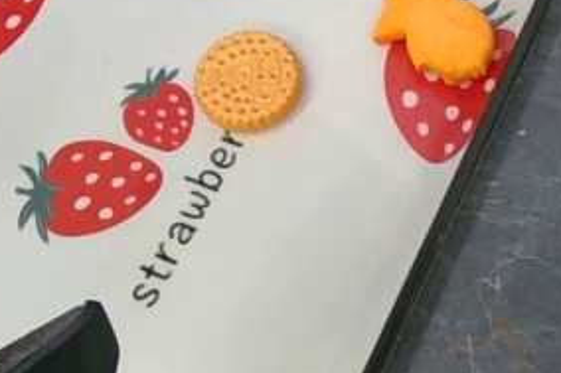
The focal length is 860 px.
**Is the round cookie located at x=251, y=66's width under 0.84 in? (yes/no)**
no

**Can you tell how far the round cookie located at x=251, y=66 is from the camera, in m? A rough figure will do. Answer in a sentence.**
Measured from the camera, the round cookie located at x=251, y=66 is 0.38 m away.

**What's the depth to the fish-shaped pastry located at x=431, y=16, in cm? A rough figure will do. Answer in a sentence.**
The fish-shaped pastry located at x=431, y=16 lies at roughly 37 cm from the camera.

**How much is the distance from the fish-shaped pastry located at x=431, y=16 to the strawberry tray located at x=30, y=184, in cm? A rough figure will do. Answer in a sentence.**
The 3D distance between the fish-shaped pastry located at x=431, y=16 and the strawberry tray located at x=30, y=184 comes to 19 cm.

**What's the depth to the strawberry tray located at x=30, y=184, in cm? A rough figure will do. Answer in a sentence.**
Looking through the camera, the strawberry tray located at x=30, y=184 is about 38 cm away.

